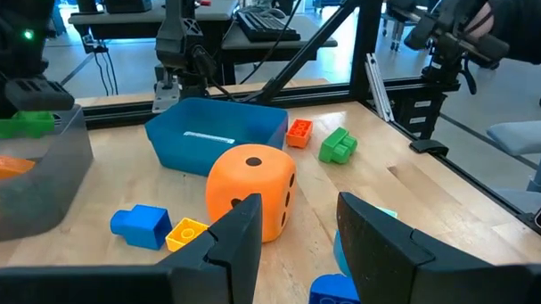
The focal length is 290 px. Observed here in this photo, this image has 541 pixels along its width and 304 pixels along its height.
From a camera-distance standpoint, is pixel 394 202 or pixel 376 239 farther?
pixel 394 202

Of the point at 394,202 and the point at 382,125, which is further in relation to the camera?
the point at 382,125

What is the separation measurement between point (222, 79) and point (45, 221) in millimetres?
669

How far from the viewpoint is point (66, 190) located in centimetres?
34.6

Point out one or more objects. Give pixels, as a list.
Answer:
- orange die (250,189)

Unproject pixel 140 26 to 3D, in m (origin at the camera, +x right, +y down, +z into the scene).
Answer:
(-0.390, -0.376, 0.858)

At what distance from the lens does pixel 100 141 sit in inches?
19.82

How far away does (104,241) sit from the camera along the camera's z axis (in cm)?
31.5

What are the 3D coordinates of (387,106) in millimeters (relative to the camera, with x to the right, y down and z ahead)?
(236, -92, 582)

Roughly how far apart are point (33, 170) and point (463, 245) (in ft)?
1.492

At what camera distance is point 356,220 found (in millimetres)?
86

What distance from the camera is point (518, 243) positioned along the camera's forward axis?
30.8cm

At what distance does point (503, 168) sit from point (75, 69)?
4213mm

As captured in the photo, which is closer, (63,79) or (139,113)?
(139,113)

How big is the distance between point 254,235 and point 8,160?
0.451 m

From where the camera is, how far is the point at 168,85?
64.7cm

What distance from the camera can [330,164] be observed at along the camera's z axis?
1.447 feet

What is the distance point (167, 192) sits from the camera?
0.387 metres
